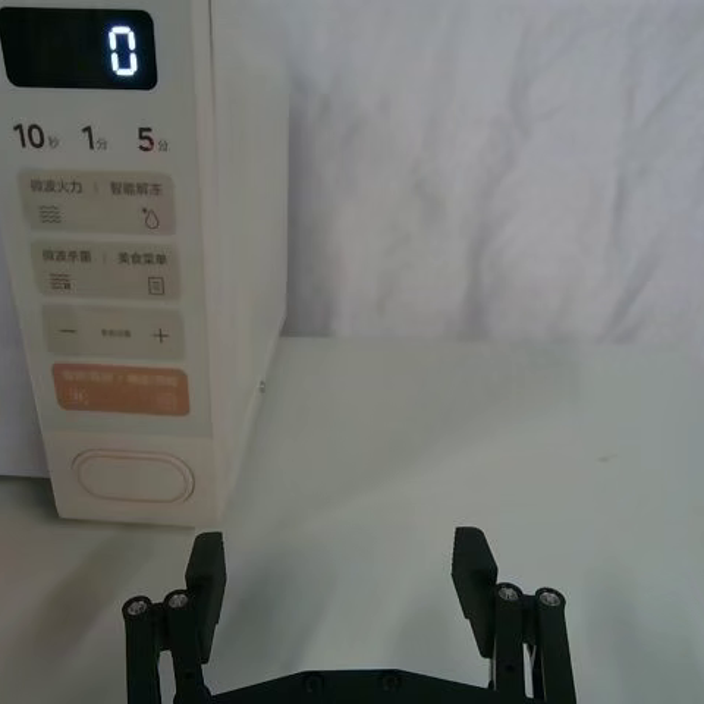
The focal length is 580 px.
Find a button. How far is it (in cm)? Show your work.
Location: (115, 475)
Edge pixels: (74, 472), (193, 480)
Apparent size = sqrt((193 - 74)^2 + (480 - 472)^2) = 119 px
True size ≈ 5.6 cm
Depth = focal length * true size / apparent size = 580 * 5.6 / 119 = 27.3 cm
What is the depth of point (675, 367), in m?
0.49
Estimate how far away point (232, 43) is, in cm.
23.1
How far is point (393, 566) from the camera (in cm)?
27.9
